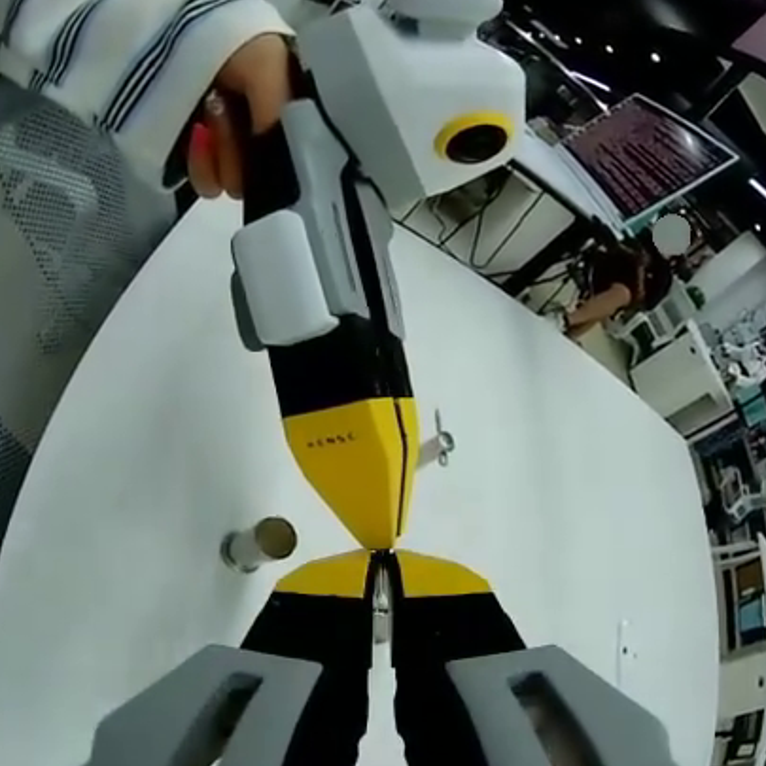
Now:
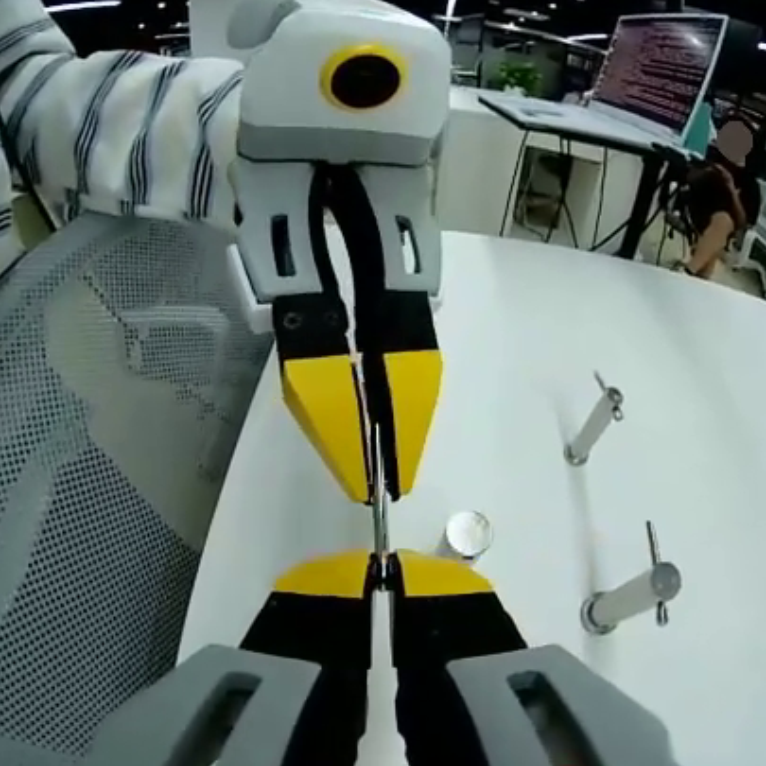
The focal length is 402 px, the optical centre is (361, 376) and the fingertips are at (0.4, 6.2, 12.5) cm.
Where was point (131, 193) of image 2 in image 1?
[48, 66]
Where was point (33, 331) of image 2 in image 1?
out of view
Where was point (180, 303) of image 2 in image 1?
[59, 166]
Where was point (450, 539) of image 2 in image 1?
[258, 540]
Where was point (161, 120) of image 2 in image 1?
out of view
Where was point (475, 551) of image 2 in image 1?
[278, 555]
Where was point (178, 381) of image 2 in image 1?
[40, 239]
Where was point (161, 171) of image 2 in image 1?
[90, 54]
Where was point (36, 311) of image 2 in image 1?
out of view
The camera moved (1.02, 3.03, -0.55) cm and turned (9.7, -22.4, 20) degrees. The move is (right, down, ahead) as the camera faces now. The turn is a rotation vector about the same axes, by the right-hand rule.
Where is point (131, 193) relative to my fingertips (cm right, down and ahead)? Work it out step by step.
Match in image 1: (48, 66)
Lens distortion: too large to triangulate
Estimated depth: about 20.8 cm
Right of the camera: about -14.8 cm
Down from the camera: about -11.7 cm
Offset = (right, down, depth) - fingertips = (-14.8, -11.7, 20.8) - (0.4, 6.2, 12.5) = (-15.2, -17.9, 8.3) cm
Between the fingers? no
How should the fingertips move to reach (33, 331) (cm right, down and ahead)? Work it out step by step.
Match in image 1: out of view, so can't triangulate
Estimated depth: about 17.4 cm
Right of the camera: about -19.1 cm
Down from the camera: about -2.6 cm
Offset = (right, down, depth) - fingertips = (-19.1, -2.6, 17.4) - (0.4, 6.2, 12.5) = (-19.5, -8.8, 4.9) cm
Between the fingers? no
